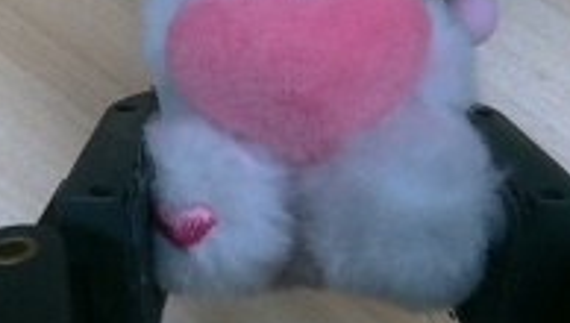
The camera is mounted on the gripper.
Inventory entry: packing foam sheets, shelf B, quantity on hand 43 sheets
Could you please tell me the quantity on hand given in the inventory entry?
The quantity on hand is 43 sheets.

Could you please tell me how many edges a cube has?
A cube has 12 edges.

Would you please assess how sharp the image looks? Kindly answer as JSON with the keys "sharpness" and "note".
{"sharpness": "low", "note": "The picture is soft and slightly blurry, with little fine detail."}

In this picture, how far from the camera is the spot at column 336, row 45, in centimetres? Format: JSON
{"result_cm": 6.0}

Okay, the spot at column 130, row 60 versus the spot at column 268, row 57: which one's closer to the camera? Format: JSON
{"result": "spot at column 268, row 57"}

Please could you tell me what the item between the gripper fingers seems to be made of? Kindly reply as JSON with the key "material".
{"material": "soft, fluffy plush fabric"}

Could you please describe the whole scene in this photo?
A fluffy, pale grey plush toy with a large pink heart on its front sits between two dark gripper fingers. A smaller, shiny pink heart is on one of its feet. The surface behind it is light-coloured and looks like wood.

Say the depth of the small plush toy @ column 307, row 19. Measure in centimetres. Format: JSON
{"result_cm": 6.0}

